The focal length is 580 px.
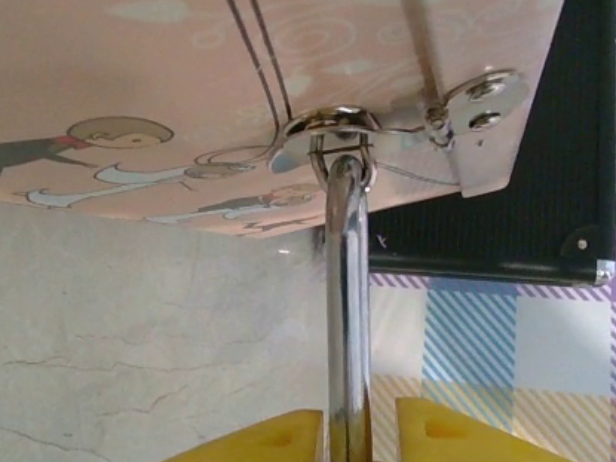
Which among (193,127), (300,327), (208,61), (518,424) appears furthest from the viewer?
(518,424)

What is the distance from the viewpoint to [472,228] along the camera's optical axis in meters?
0.40

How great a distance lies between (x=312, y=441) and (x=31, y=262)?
12.3 centimetres

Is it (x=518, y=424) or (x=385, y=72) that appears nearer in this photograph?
(x=385, y=72)

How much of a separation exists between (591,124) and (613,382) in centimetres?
26.8

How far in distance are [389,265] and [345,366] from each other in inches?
13.72

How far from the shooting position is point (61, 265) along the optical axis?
0.598 ft

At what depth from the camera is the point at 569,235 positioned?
38.0 cm

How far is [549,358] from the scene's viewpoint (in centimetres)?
54.2

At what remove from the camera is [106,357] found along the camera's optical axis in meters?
0.21

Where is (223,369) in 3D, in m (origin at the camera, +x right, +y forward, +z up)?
(-0.042, 0.300, -0.070)

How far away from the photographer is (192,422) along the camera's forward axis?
0.27 m

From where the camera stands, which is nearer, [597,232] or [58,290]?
[58,290]

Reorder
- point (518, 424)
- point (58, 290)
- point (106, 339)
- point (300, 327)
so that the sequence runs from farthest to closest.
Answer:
1. point (518, 424)
2. point (300, 327)
3. point (106, 339)
4. point (58, 290)

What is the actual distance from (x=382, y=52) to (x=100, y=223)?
0.505 feet

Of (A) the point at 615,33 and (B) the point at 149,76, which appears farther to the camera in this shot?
(A) the point at 615,33

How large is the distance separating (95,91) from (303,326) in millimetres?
369

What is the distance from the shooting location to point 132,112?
0.08m

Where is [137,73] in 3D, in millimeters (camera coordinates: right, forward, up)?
(-20, 69, 18)

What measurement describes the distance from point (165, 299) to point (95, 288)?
46mm

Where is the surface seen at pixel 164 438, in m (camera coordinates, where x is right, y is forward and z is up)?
(-0.059, 0.248, -0.086)

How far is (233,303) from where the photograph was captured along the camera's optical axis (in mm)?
308

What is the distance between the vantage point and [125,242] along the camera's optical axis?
21.3cm
